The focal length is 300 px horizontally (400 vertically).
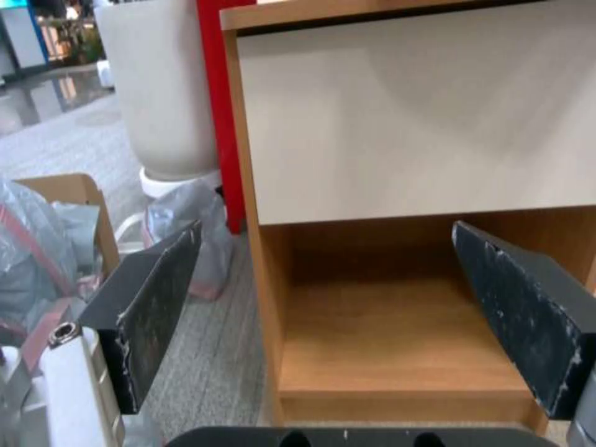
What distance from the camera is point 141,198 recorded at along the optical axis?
1158 millimetres

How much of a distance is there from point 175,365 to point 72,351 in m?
0.56

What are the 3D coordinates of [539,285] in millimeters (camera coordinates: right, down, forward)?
(64, 12, 80)

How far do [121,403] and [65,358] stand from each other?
0.061 feet

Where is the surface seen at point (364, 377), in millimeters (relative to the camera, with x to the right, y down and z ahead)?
(96, 168, 439)

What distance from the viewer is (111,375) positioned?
74mm

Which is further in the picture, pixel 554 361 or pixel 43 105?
pixel 43 105

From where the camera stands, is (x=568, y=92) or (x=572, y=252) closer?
(x=568, y=92)

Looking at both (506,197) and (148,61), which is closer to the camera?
(506,197)

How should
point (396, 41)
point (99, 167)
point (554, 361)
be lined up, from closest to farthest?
point (554, 361)
point (396, 41)
point (99, 167)

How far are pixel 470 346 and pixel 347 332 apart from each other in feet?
0.62

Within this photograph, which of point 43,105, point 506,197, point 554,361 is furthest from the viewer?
point 43,105

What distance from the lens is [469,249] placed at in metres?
0.11

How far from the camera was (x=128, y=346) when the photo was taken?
0.07 metres

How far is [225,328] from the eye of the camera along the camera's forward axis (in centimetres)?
63.1

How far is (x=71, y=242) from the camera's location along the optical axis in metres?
0.63

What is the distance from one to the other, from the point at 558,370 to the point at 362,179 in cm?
24.1

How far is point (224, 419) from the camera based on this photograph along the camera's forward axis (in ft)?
1.59

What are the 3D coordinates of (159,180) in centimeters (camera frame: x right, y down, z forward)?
(-44.7, -10.4, 96.6)

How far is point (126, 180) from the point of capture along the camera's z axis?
1309 millimetres

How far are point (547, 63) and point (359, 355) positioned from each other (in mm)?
354

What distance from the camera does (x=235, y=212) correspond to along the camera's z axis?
0.88m

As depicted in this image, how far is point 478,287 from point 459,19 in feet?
0.69
